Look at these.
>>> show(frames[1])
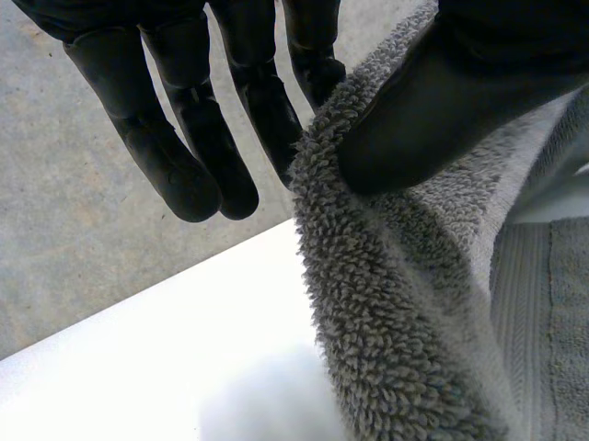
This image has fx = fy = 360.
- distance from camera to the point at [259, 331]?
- 36.5 centimetres
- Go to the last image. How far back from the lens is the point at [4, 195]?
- 51.6 centimetres
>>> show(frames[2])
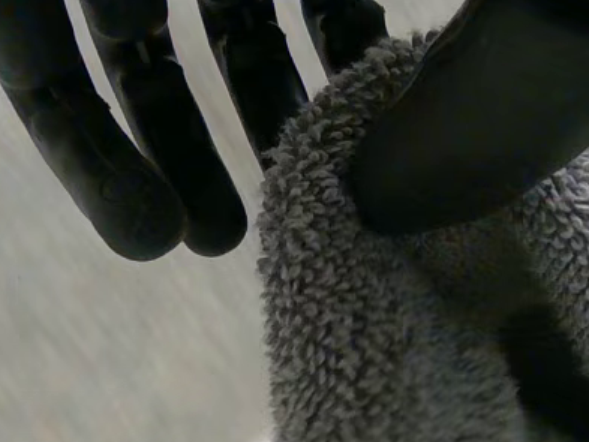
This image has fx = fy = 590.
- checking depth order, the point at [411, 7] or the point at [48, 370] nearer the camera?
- the point at [48, 370]
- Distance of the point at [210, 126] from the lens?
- 70.2 centimetres
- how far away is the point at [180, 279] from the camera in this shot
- 67.5 centimetres
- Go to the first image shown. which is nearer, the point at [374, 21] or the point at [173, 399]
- the point at [173, 399]
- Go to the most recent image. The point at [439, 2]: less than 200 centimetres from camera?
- yes
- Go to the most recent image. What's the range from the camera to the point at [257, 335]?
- 69.9 centimetres
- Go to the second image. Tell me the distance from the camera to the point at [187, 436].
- 66.4 centimetres
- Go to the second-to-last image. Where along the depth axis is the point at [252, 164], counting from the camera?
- 63.6 centimetres
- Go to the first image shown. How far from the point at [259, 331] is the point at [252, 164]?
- 34.7 centimetres
